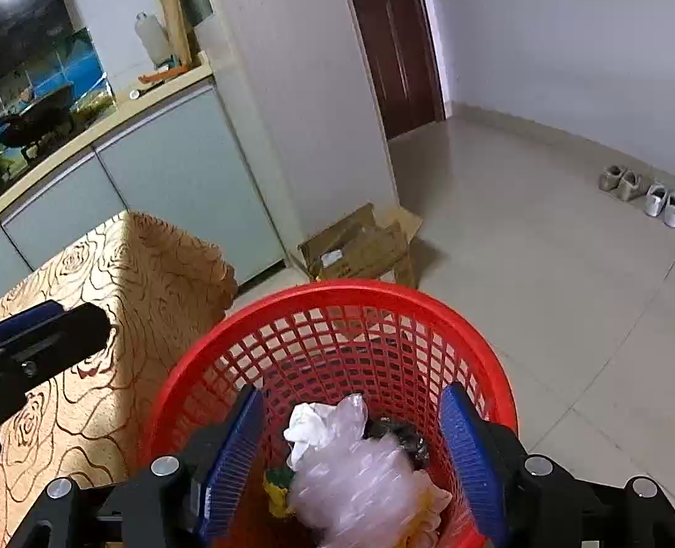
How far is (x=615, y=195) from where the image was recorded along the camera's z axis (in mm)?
1247

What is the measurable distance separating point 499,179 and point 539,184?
178 millimetres

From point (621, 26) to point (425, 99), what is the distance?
1.257 m

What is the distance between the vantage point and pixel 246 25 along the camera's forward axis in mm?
691

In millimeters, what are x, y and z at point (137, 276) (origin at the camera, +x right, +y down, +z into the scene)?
(-217, 0, 375)

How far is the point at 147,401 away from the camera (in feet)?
0.799

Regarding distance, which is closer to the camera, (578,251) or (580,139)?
(578,251)

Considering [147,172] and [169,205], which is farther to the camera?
[169,205]

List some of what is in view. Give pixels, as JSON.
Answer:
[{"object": "red mesh plastic basket", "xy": [255, 338]}]

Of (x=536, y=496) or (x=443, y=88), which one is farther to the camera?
(x=443, y=88)

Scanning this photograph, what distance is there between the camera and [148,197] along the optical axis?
1005mm

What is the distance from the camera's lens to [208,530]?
2.44 inches

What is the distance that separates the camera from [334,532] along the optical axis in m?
0.189

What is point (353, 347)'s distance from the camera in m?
0.269

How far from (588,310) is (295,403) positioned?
3.210ft

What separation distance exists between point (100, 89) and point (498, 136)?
1.896m

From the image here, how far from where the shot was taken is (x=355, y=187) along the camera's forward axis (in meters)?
1.053

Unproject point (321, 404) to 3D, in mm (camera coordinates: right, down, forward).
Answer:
(-13, 104, 295)
